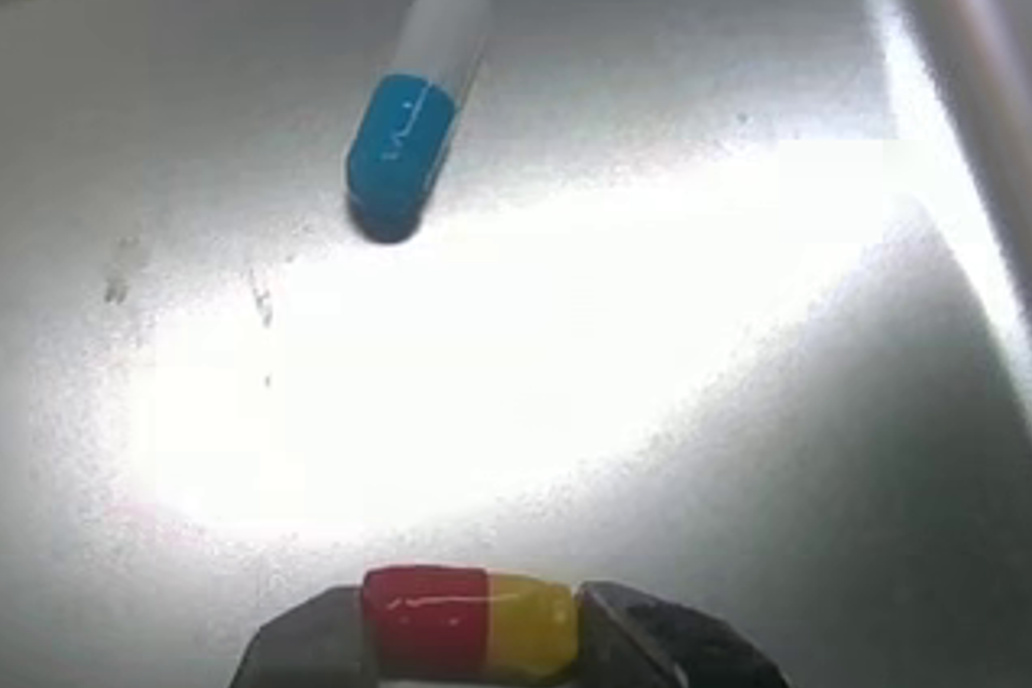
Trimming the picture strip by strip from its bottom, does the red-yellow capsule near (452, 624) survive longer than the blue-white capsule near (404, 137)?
no
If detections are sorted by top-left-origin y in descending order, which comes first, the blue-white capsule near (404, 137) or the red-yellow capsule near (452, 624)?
the red-yellow capsule
